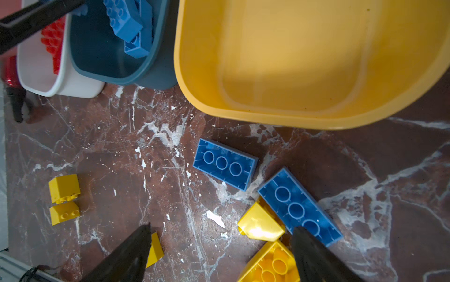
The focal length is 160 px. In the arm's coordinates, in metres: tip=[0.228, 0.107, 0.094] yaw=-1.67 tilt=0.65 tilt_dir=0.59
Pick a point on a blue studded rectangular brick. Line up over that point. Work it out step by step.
Blue studded rectangular brick: at (289, 200)
Going straight down, the gripper lands at: (252, 192)
Error right in the picture: about 0.038 m
Error up in the picture: about 0.002 m
Picture right, in the arm's axes = (cos(yaw), sin(yaw)) = (cos(-1.67), sin(-1.67)) = (-0.099, -0.995)
Picture up, in the arm's axes = (-sin(yaw), cos(yaw)) = (0.995, -0.099)
Move = error right * picture right + error up * picture up = 0.038 * (-0.099, -0.995) + 0.002 * (0.995, -0.099) = (-0.002, -0.038) m
Target = tip + move = (0.228, 0.107) + (-0.002, -0.038) = (0.226, 0.069) m
Length of the move = sqrt((-0.002)^2 + (-0.038)^2) = 0.038 m
Lined up before moving (within 0.02 m)? 0.038 >= 0.02, so no
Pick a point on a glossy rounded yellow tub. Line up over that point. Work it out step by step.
Glossy rounded yellow tub: at (325, 64)
Going straight down, the gripper lands at: (252, 192)
Error right in the picture: about 0.069 m
Error up in the picture: about 0.116 m
Picture right, in the arm's axes = (cos(yaw), sin(yaw)) = (cos(-1.67), sin(-1.67)) = (-0.099, -0.995)
Picture up, in the arm's axes = (-sin(yaw), cos(yaw)) = (0.995, -0.099)
Move = error right * picture right + error up * picture up = 0.069 * (-0.099, -0.995) + 0.116 * (0.995, -0.099) = (0.109, -0.080) m
Target = tip + move = (0.228, 0.107) + (0.109, -0.080) = (0.337, 0.027) m
Length of the move = sqrt(0.109^2 + (-0.080)^2) = 0.135 m
Lined up before moving (within 0.02 m)? 0.135 >= 0.02, so no
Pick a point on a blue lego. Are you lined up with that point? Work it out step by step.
Blue lego: at (125, 22)
Going straight down, the gripper lands at: (252, 192)
Error right in the picture: about -0.141 m
Error up in the picture: about 0.187 m
Picture right, in the arm's axes = (cos(yaw), sin(yaw)) = (cos(-1.67), sin(-1.67)) = (-0.099, -0.995)
Picture up, in the arm's axes = (-sin(yaw), cos(yaw)) = (0.995, -0.099)
Move = error right * picture right + error up * picture up = -0.141 * (-0.099, -0.995) + 0.187 * (0.995, -0.099) = (0.200, 0.122) m
Target = tip + move = (0.228, 0.107) + (0.200, 0.122) = (0.428, 0.229) m
Length of the move = sqrt(0.200^2 + 0.122^2) = 0.234 m
Lined up (within 0.02 m)? 0.234 >= 0.02, so no
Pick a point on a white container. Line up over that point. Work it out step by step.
White container: at (38, 78)
Going straight down, the gripper lands at: (252, 192)
Error right in the picture: about -0.378 m
Error up in the picture: about 0.162 m
Picture right, in the arm's axes = (cos(yaw), sin(yaw)) = (cos(-1.67), sin(-1.67)) = (-0.099, -0.995)
Picture up, in the arm's axes = (-sin(yaw), cos(yaw)) = (0.995, -0.099)
Move = error right * picture right + error up * picture up = -0.378 * (-0.099, -0.995) + 0.162 * (0.995, -0.099) = (0.199, 0.360) m
Target = tip + move = (0.228, 0.107) + (0.199, 0.360) = (0.427, 0.467) m
Length of the move = sqrt(0.199^2 + 0.360^2) = 0.411 m
Lined up before moving (within 0.02 m)? 0.411 >= 0.02, so no
